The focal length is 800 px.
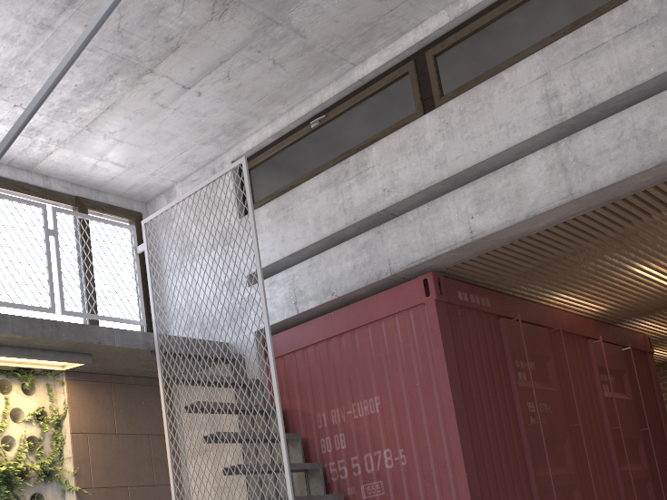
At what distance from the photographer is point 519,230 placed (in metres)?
6.01

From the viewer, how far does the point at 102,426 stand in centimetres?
710

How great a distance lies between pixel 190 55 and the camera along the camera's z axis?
663 centimetres

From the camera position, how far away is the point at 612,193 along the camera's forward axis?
223 inches

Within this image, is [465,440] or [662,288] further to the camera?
[662,288]

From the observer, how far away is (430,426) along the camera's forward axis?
613 cm

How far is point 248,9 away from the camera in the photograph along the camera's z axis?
6260mm

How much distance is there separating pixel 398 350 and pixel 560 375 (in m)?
2.12

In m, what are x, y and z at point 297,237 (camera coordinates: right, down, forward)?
(-0.33, -0.11, 7.26)

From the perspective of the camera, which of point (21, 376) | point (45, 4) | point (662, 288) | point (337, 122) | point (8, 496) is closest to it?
point (45, 4)

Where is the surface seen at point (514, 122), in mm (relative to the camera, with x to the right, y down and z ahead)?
(1289, -886, 6055)

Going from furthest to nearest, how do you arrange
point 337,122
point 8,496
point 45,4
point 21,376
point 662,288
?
point 662,288, point 337,122, point 21,376, point 8,496, point 45,4

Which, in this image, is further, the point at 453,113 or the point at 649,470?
the point at 649,470

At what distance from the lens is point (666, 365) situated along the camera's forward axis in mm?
12622

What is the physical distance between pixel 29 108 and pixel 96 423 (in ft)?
15.2

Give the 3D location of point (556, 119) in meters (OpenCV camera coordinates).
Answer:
(1.53, -0.87, 5.85)

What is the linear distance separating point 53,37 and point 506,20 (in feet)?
11.0

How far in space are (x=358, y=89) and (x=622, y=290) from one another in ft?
10.8

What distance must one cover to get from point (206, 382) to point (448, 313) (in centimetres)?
220

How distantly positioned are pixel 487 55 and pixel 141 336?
11.7 feet

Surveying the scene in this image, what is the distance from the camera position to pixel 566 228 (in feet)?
20.2

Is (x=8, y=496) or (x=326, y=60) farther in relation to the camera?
(x=326, y=60)

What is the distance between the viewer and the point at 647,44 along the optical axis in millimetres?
5544
